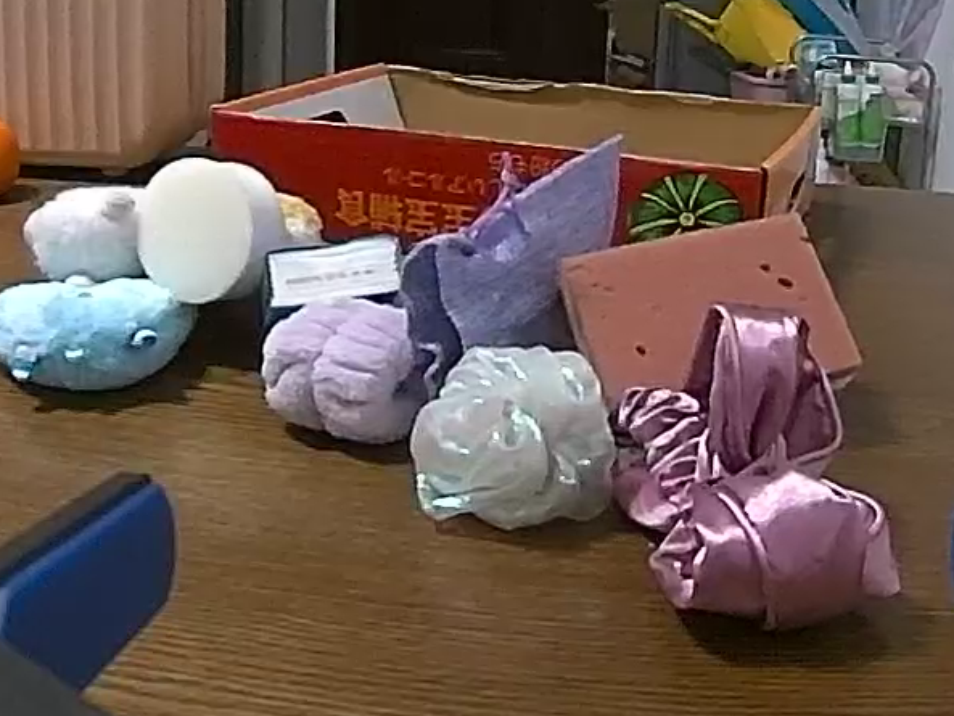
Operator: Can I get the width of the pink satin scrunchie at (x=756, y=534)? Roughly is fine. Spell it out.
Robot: seven centimetres
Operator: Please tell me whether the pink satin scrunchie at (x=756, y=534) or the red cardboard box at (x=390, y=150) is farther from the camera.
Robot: the red cardboard box
